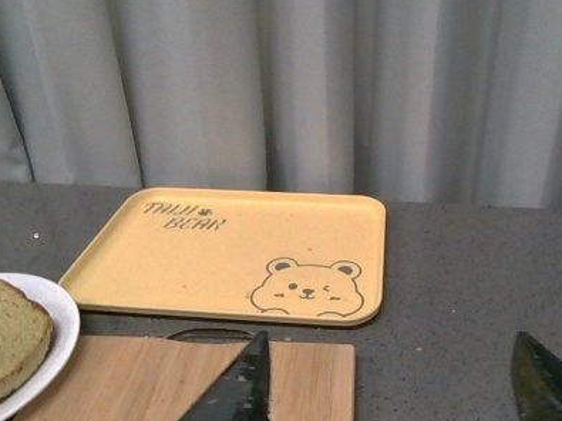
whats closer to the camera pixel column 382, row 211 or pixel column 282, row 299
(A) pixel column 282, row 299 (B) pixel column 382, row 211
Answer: (A)
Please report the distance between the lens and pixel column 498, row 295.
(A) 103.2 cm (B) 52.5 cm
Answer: (B)
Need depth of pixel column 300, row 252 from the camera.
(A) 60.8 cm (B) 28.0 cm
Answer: (A)
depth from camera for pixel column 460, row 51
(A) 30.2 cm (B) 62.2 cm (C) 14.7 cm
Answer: (B)
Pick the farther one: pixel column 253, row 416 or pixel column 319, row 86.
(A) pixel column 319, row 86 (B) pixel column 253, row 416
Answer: (A)
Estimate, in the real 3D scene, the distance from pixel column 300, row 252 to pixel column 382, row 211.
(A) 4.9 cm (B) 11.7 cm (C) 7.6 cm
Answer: (B)
